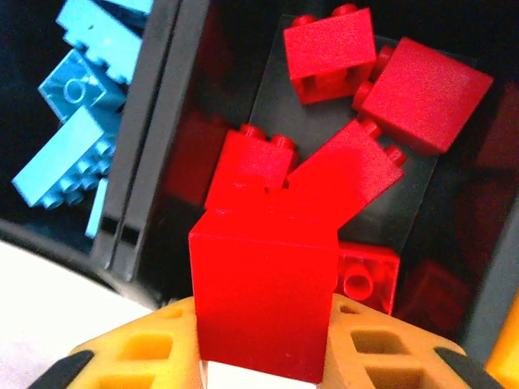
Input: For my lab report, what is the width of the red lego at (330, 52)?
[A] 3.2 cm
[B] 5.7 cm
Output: A
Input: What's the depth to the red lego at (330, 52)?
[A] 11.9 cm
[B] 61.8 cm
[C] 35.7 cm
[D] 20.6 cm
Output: A
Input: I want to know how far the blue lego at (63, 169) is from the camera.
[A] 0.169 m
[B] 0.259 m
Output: A
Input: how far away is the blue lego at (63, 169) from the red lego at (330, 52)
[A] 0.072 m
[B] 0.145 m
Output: B
